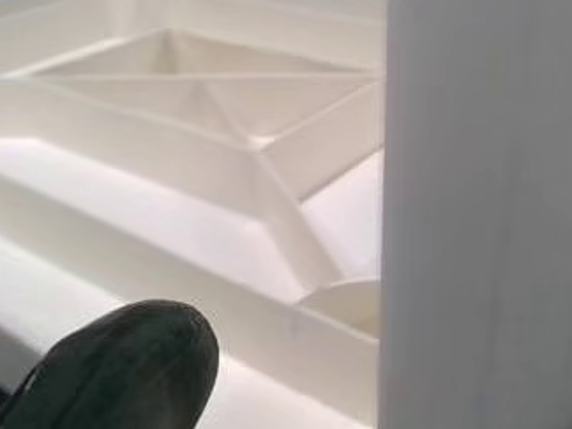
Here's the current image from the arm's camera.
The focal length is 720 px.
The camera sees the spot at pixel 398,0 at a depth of 6.8 centimeters.
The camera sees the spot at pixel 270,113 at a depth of 38.6 centimeters.
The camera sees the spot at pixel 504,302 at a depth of 6.9 centimeters.
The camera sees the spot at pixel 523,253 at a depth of 6.7 centimeters.
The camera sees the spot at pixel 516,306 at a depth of 6.9 centimeters.
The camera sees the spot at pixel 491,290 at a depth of 6.9 centimeters.
